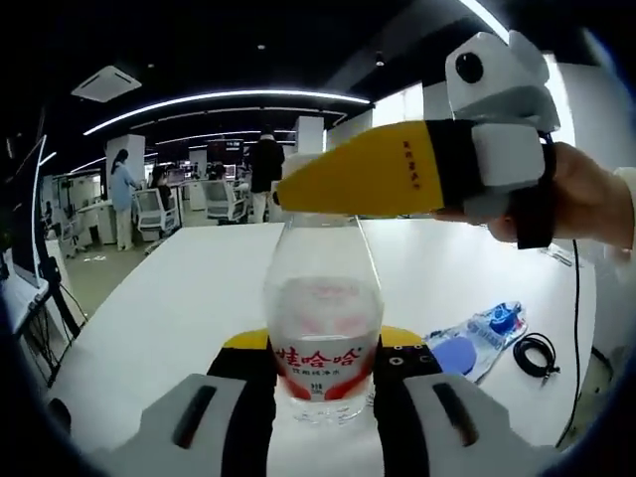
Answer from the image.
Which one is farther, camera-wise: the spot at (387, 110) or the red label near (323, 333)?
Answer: The spot at (387, 110).
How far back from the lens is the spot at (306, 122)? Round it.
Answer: Roughly 18 ft.
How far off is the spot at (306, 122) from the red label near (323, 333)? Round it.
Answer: Roughly 21 ft.
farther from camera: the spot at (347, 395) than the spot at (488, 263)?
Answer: No.
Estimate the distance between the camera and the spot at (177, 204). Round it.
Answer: Roughly 9 ft.
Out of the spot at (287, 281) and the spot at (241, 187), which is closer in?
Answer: The spot at (287, 281).
